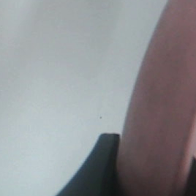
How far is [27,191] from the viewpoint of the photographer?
309 mm

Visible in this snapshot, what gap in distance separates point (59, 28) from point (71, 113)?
0.075m

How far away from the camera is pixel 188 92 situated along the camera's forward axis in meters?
0.072

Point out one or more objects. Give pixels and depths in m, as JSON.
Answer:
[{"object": "pink plate", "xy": [195, 86], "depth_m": 0.071}]

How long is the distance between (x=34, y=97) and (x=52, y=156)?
5.6 cm

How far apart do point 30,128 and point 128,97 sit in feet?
0.362

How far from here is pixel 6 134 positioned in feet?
0.935

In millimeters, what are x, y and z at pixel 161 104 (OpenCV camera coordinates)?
(14, 1, 77)

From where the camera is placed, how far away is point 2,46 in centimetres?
26.8

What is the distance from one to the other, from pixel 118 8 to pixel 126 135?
265mm

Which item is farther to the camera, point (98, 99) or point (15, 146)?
point (98, 99)

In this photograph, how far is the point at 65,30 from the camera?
0.986 feet

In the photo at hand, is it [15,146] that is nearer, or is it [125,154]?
[125,154]

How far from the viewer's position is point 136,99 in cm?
8.6

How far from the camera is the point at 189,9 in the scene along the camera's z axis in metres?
0.078

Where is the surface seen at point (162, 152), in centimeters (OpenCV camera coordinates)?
(1.3, 1.1, 7.6)

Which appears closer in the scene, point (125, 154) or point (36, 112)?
point (125, 154)

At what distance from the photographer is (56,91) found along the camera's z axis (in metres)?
0.308
